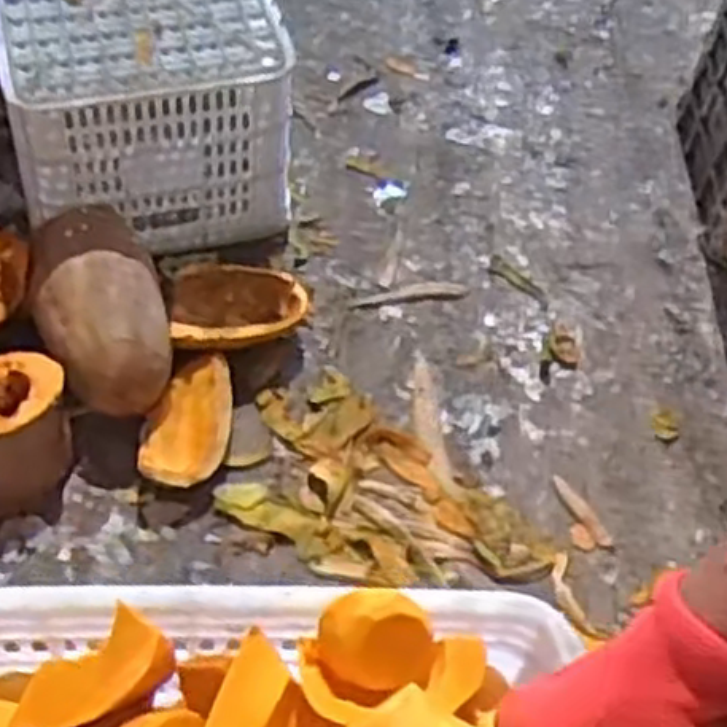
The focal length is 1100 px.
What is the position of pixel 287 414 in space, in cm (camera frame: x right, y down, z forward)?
(-9.0, 6.0, 129.9)

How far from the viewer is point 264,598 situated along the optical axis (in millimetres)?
614

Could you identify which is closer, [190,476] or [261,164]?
[190,476]

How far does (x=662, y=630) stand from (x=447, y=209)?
1.152 meters

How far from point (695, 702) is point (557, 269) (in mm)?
1119

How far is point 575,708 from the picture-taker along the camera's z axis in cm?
41.3

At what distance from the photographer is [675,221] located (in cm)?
155.1

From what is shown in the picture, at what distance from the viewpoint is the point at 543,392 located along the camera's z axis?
1371 mm

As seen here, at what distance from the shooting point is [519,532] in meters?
1.257

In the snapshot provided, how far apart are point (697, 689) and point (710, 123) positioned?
127.5 centimetres

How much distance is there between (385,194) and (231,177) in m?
0.250

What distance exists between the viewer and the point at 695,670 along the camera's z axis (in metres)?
0.398

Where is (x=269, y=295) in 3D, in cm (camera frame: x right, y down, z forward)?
(-11.6, -8.5, 135.3)

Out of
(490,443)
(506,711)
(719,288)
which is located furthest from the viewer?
(719,288)

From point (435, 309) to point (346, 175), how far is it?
0.771ft

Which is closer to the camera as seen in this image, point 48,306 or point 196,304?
point 48,306

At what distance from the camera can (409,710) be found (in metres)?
0.576

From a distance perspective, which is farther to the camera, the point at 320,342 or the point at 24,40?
the point at 320,342

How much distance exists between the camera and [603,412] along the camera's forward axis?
1.362 m

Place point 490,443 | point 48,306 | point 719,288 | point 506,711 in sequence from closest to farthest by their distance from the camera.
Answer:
point 506,711 < point 48,306 < point 490,443 < point 719,288

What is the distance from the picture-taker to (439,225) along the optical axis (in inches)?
58.80

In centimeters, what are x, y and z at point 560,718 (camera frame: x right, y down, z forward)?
(7.3, 13.1, 41.6)

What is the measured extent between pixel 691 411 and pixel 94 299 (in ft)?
2.425
